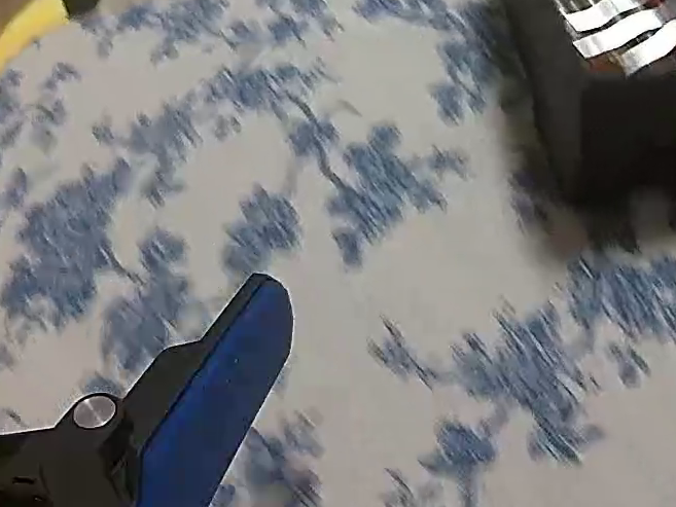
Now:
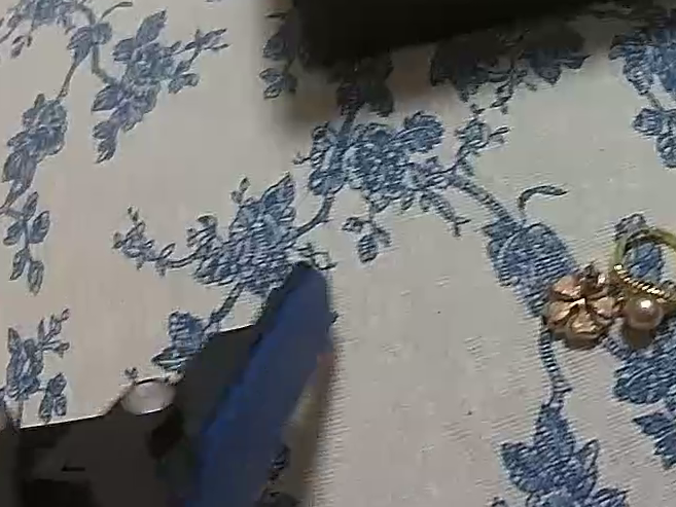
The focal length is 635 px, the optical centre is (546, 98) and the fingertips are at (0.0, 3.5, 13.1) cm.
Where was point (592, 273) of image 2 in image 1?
out of view
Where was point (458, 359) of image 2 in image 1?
out of view
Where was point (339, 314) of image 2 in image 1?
[607, 430]
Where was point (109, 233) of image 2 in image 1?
[364, 341]
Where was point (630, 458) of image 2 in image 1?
out of view
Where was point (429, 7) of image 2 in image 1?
[667, 160]
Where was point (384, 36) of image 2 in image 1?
[626, 182]
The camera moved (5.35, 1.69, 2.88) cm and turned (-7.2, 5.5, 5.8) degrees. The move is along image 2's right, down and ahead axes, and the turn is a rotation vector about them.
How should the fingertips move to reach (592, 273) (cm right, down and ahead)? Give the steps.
Match in image 1: out of view, so can't triangulate
Estimated depth ≈ 13.3 cm
Right of the camera = (x - centre x) * depth / focal length = (592 - 546) * 13.3 / 635 = 1.0 cm
Down from the camera = (y - centre y) * depth / focal length = (273 - 98) * 13.3 / 635 = 3.7 cm
From the fingertips = (right, down, depth) - fingertips = (1.0, 3.7, 13.3) - (0.0, 3.5, 13.1) = (1.0, 0.2, 0.2) cm
Would the fingertips close on that exact spot? yes
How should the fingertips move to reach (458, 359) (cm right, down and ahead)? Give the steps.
Match in image 1: out of view, so can't triangulate
Estimated depth ≈ 12.4 cm
Right of the camera ≈ -1.8 cm
Down from the camera ≈ 5.5 cm
From the fingertips = (right, down, depth) - fingertips = (-1.8, 5.5, 12.4) - (0.0, 3.5, 13.1) = (-1.8, 2.0, -0.7) cm
Would the fingertips close on that exact spot? maybe
